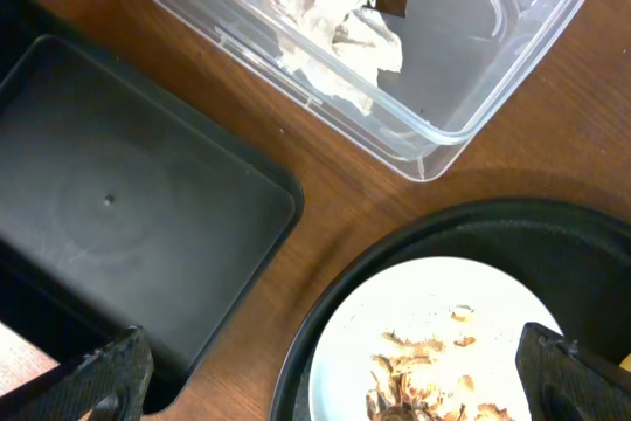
- Should you shift left or right to be lined up with the shallow black rectangular tray located at <132, 214>?
- Left.
- Estimate how much forward motion is left before the fingertips come level with the shallow black rectangular tray located at <132, 214>. Roughly is fine.
- About 191 mm.
